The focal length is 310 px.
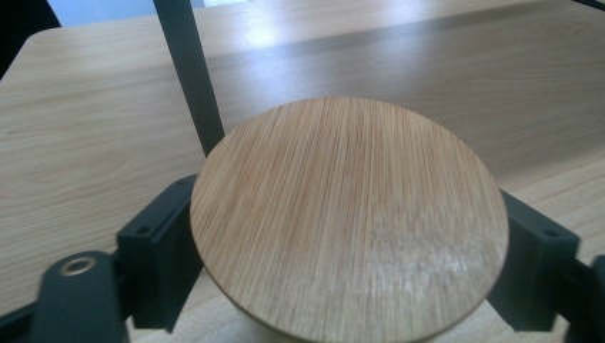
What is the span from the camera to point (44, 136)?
0.22m

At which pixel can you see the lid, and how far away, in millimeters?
[348, 220], 58 millimeters

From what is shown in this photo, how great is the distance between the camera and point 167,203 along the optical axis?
7.9 centimetres

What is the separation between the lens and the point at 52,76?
0.28 m

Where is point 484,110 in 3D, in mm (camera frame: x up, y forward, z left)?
(44, 226, -135)

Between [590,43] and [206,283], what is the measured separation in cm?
39.8

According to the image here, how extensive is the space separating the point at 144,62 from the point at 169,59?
0.074ft

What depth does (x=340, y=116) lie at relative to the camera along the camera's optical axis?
0.08 meters

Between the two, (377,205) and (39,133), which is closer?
(377,205)

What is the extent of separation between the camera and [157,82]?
0.26 m

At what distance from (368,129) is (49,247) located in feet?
0.56

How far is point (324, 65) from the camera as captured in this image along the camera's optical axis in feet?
0.91

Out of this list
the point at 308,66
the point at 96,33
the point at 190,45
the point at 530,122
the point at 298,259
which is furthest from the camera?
the point at 96,33

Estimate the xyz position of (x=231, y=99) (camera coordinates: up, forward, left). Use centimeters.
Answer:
(5.6, 24.3, 5.4)

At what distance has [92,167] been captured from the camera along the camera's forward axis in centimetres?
19.4

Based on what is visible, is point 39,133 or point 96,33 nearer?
point 39,133

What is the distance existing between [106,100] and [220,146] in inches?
8.91

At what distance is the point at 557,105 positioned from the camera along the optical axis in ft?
0.75
